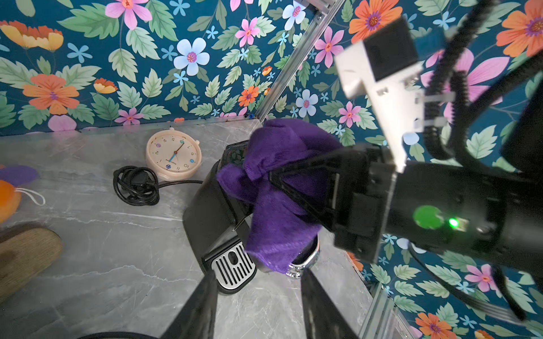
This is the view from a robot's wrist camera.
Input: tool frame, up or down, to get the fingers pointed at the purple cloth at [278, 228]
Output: It's down in the gripper's frame.
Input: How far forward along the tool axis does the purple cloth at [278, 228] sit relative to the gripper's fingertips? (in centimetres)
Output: Roughly 6.2 centimetres ahead of the tips.
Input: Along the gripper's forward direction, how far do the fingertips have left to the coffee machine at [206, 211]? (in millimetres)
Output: The coffee machine at [206, 211] is 207 millimetres ahead.
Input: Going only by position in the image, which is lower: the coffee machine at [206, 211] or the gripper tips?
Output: In the image, the gripper tips appear lower than the coffee machine at [206, 211].
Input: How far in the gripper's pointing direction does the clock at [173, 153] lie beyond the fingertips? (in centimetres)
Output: Estimated 36.9 centimetres.
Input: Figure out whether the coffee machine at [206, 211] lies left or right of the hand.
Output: Left, no doubt.
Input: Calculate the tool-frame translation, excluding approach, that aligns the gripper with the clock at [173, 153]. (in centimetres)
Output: Shift 21.7 centimetres left and 8.7 centimetres down.
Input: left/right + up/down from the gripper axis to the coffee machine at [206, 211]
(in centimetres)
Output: You'd move 10.0 centimetres left and 12.4 centimetres down.
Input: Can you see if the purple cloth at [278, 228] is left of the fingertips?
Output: no
